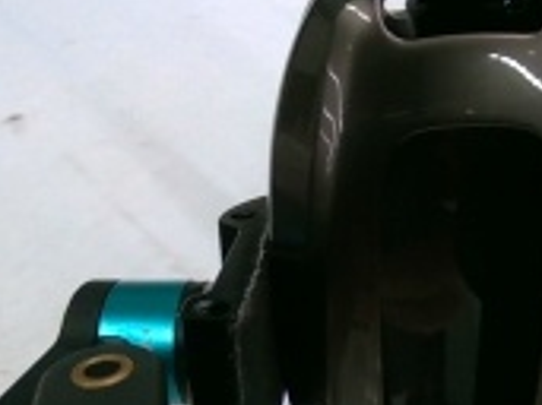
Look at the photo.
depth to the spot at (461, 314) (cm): 8
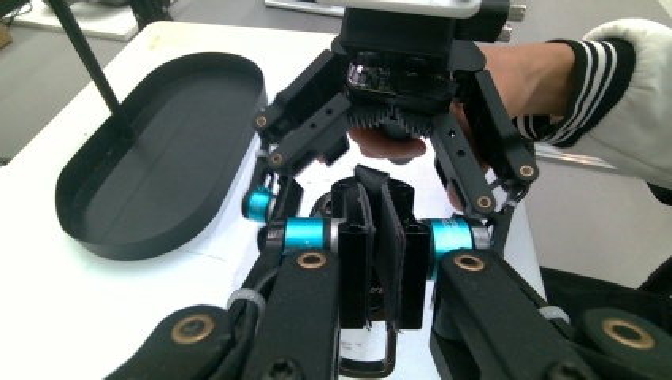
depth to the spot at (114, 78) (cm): 51
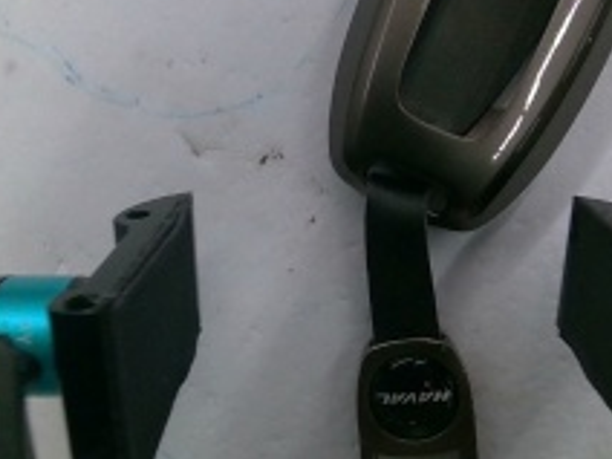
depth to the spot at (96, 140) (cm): 13
